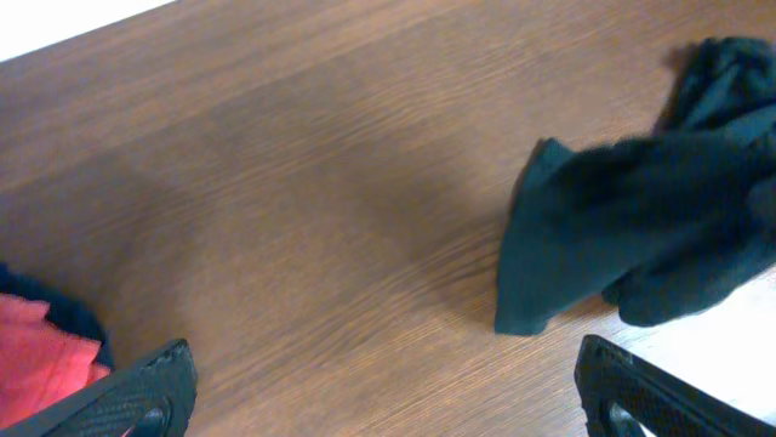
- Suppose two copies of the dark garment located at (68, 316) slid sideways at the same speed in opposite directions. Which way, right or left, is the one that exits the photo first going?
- Left
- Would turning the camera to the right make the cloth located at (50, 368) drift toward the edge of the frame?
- Yes
